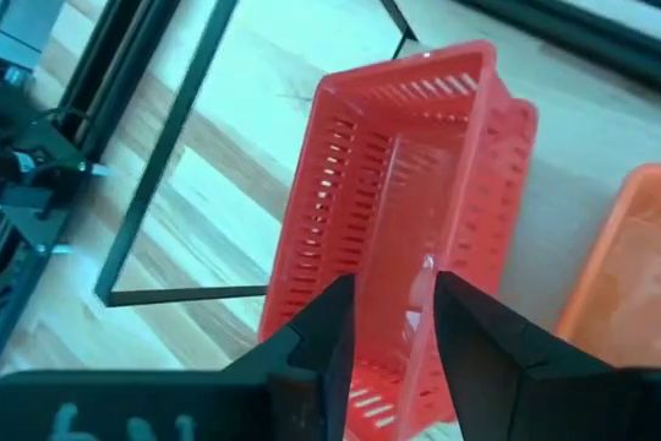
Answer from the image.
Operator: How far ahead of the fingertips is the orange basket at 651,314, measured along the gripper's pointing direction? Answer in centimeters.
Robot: about 11.0 centimeters
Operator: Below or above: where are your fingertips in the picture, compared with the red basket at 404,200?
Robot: below
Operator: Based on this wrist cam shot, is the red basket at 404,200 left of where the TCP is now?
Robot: no
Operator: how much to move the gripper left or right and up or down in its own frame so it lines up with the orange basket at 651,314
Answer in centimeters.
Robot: 17.0 centimeters right; 8.1 centimeters down
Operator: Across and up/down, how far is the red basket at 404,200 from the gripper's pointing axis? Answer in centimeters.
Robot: 2.0 centimeters right; 2.1 centimeters down
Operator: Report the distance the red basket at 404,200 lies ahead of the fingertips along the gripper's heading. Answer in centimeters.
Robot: about 15.3 centimeters
